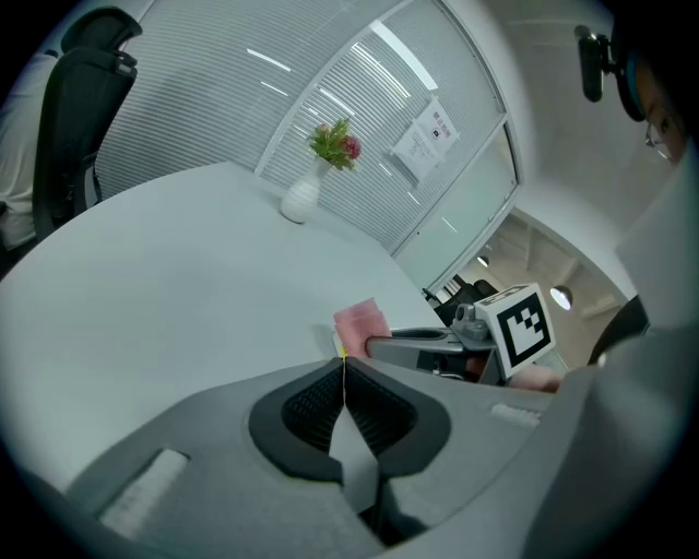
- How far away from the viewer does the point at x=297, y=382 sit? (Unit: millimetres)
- 71 millimetres
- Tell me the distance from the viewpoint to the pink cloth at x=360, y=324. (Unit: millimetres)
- 191 millimetres
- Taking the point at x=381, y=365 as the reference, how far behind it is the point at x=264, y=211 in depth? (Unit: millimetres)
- 317 millimetres
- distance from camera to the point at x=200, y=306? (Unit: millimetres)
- 138 millimetres
